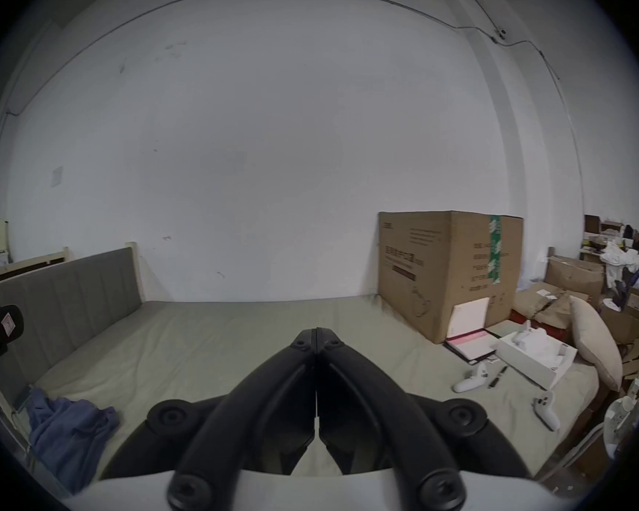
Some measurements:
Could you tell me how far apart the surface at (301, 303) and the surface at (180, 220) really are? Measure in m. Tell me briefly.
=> Between the surface at (301, 303) and the surface at (180, 220), the distance is 0.823 m.
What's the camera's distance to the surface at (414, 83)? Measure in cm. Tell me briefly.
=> The estimated depth of the surface at (414, 83) from the camera is 100.4 cm.
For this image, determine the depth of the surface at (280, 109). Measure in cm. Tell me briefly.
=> From the viewpoint of this photo, the surface at (280, 109) is 96.1 cm away.
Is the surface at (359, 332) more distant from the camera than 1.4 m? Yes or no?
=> no
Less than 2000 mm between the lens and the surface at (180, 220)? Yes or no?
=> yes
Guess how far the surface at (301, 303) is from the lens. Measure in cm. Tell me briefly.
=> From the viewpoint of this photo, the surface at (301, 303) is 110.4 cm away.
